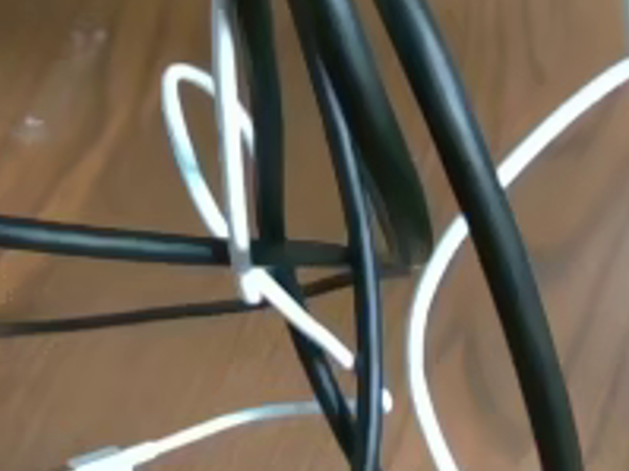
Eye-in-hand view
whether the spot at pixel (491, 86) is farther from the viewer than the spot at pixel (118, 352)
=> yes
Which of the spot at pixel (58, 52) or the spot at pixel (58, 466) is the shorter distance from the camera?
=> the spot at pixel (58, 466)
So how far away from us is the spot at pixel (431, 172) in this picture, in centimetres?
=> 53.6 cm
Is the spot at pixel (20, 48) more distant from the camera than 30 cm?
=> yes
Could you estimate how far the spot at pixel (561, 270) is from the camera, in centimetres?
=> 52.5 cm
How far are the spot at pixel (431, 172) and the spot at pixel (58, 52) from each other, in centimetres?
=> 19.9 cm
